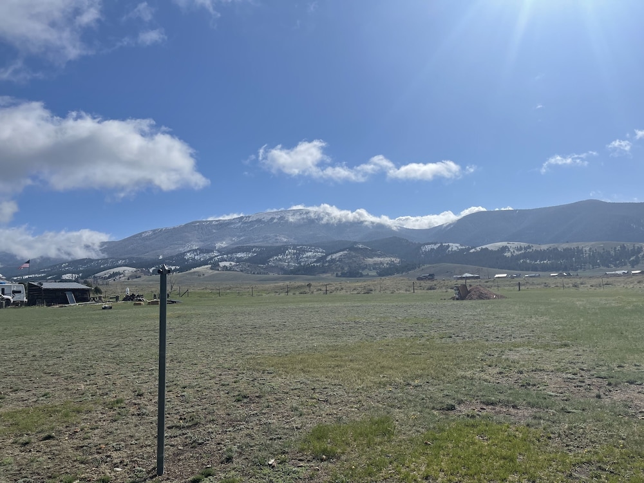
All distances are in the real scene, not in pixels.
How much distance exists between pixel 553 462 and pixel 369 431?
302cm

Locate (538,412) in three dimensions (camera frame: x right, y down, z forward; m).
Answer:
(4.54, 3.58, 8.18)

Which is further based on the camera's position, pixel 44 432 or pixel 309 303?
pixel 309 303

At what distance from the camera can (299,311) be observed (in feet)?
117

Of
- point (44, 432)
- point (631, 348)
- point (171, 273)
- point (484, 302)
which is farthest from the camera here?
point (484, 302)

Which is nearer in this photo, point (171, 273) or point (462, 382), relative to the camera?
point (171, 273)

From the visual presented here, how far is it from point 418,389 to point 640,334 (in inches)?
532

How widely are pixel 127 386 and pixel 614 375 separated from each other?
45.1 ft

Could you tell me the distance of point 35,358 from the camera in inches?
626

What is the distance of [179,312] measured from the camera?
3722cm

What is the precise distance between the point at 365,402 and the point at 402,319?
18044 millimetres

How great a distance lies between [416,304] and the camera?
41281 millimetres

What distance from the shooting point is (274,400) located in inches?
382

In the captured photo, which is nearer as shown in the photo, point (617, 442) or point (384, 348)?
point (617, 442)

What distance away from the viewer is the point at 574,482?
17.9 feet

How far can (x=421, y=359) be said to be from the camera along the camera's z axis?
1380 cm

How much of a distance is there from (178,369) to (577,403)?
37.6 feet

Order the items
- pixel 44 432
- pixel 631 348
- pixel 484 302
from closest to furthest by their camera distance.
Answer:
pixel 44 432 → pixel 631 348 → pixel 484 302

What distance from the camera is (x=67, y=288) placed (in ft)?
200

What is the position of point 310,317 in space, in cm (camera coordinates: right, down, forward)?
(-85, 574, 2936)

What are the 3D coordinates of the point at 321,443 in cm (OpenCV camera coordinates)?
(-2, 360, 696)

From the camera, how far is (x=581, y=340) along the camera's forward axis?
16.5 m

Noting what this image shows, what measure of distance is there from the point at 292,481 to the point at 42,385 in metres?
9.81
